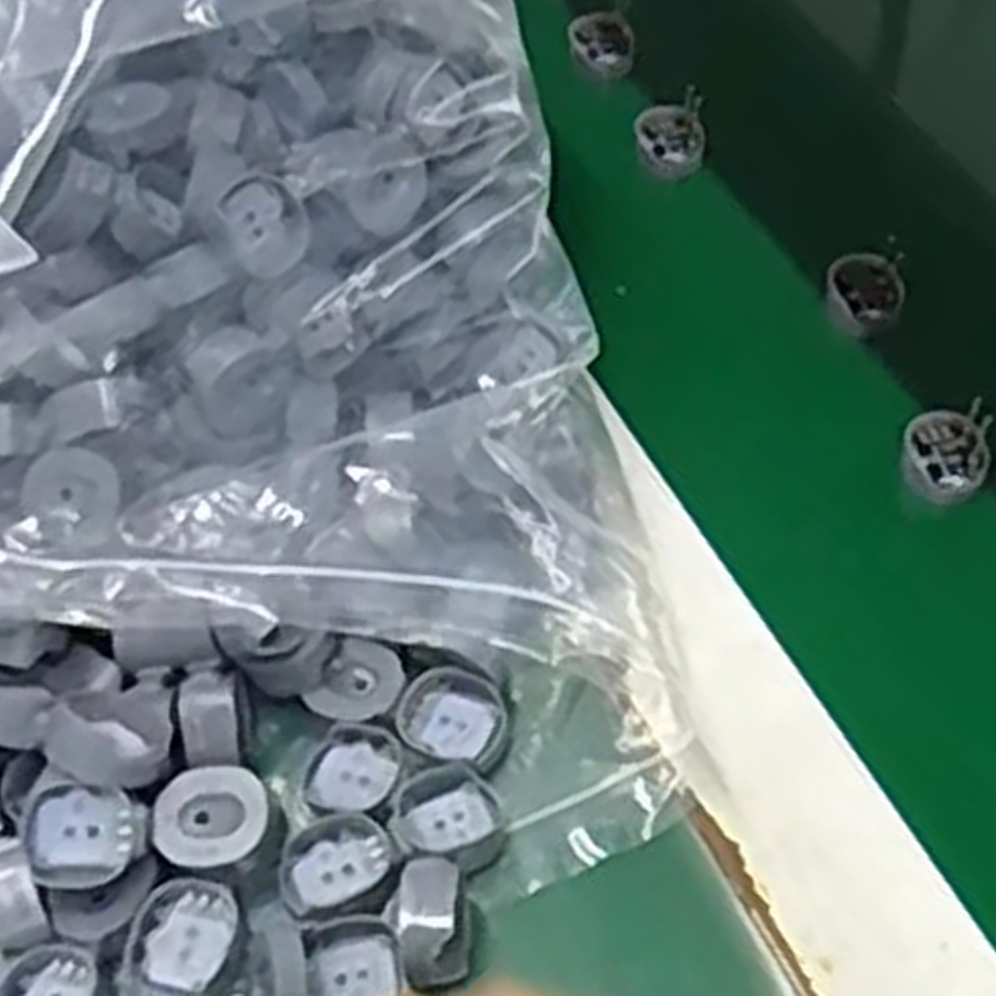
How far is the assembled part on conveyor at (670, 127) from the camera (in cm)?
56.7
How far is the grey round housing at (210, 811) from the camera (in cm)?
36.8
